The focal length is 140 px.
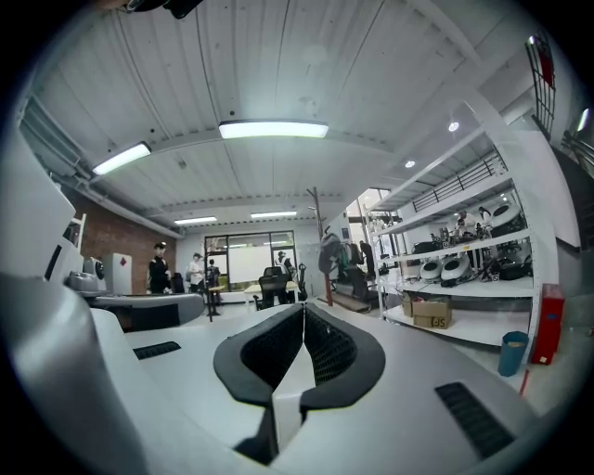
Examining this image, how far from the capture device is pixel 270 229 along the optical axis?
16.726ft

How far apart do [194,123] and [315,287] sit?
4935mm

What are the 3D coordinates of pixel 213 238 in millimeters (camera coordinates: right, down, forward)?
(-3306, 71, 4634)

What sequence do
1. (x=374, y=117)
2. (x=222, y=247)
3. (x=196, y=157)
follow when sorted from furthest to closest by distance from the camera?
(x=222, y=247), (x=196, y=157), (x=374, y=117)

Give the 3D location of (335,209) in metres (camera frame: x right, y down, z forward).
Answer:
(1.026, -0.870, 4.263)

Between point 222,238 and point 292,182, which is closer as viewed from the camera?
point 292,182

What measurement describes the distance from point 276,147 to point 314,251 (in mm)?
3596

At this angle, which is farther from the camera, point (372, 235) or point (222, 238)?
point (222, 238)

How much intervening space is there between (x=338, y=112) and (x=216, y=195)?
114.34 inches

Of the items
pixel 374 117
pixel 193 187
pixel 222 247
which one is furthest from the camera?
pixel 222 247

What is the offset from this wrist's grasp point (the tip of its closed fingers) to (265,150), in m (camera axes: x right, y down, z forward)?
(-0.560, -1.382, 1.810)

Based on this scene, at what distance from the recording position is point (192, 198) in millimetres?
2750

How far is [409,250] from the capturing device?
5.763 m

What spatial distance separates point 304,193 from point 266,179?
1.081 meters

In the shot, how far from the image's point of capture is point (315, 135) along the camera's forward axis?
1381 mm

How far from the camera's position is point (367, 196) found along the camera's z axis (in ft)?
20.095

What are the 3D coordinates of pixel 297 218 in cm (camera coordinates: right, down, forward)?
(-19.8, -69.8, 522.0)

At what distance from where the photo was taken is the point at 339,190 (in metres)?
3.436

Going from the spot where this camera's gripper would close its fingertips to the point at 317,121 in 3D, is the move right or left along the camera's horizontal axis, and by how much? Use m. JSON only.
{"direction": "right", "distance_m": 0.168}

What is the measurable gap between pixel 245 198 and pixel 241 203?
5.82 inches

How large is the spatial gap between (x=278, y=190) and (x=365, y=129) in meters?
2.152

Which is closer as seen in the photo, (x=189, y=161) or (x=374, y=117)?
(x=374, y=117)

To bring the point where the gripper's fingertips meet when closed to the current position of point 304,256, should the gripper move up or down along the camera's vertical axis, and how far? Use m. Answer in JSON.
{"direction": "down", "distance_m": 0.622}

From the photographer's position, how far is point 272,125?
1.181 m

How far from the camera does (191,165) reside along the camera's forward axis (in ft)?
6.042

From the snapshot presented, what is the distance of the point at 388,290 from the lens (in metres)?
2.378

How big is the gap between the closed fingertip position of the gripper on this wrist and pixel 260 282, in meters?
2.218
